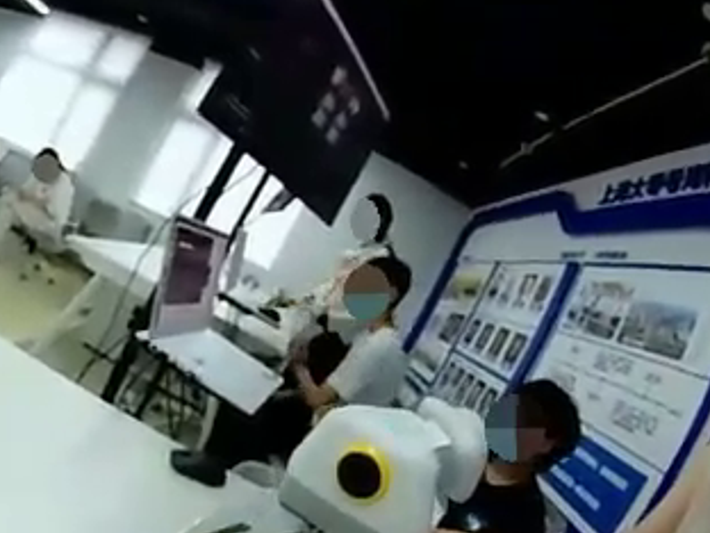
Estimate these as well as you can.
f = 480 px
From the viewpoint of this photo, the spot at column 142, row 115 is 4.43 meters away.
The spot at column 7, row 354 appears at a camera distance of 0.66 meters.
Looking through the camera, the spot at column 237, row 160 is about 1.03 meters away.
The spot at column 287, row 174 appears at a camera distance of 0.99 meters.
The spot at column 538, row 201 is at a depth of 3.46 meters.
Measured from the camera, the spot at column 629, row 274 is 2.01 meters away.
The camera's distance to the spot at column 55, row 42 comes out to 4.23 meters.
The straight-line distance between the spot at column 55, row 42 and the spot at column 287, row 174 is 5.07 meters.
